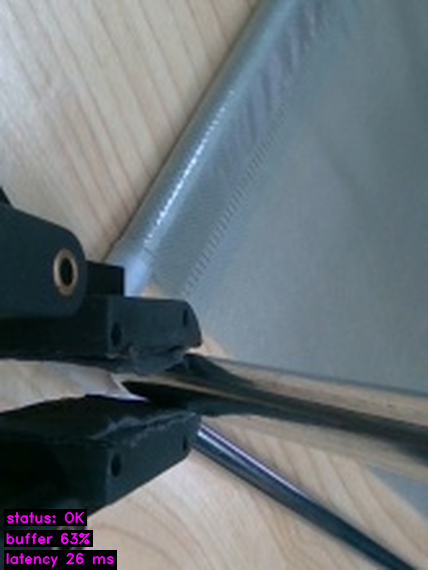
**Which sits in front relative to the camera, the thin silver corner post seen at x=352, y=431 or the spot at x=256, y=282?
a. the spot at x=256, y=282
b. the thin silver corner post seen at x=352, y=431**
b

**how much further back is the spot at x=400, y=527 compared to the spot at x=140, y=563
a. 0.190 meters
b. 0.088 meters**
b

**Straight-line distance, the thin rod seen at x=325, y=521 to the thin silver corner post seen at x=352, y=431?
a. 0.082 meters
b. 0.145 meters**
b

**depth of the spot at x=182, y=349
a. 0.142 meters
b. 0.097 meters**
b

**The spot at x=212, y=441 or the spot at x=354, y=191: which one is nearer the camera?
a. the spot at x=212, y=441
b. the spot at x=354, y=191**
a

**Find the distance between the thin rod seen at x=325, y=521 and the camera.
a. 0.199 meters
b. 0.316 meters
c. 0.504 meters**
a

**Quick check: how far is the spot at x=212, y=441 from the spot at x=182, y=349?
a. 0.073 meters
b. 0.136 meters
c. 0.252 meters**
a

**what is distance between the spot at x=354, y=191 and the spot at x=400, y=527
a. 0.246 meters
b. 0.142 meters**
b

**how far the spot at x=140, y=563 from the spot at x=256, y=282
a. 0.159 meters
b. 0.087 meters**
b

